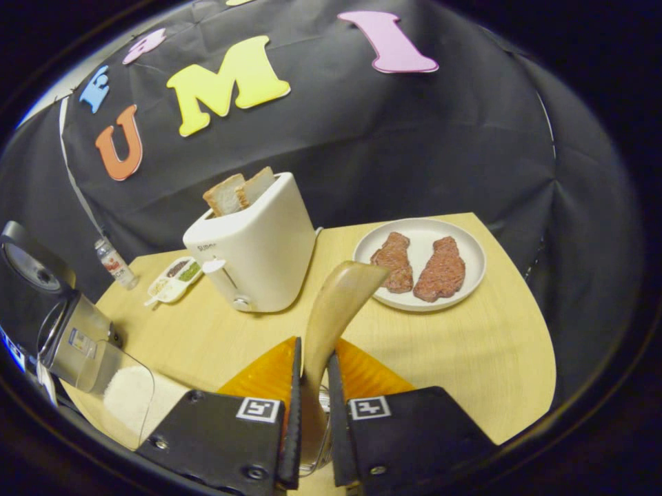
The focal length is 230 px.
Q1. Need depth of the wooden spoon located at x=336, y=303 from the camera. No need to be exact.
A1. Roughly 10 centimeters from the viewpoint.

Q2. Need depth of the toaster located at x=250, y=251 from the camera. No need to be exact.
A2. Roughly 25 centimeters from the viewpoint.

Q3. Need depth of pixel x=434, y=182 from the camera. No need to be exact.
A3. Roughly 50 centimeters from the viewpoint.

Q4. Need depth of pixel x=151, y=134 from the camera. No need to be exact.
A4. Roughly 44 centimeters from the viewpoint.

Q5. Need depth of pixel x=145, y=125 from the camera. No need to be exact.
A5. Roughly 41 centimeters from the viewpoint.

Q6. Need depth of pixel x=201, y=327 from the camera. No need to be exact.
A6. Roughly 30 centimeters from the viewpoint.

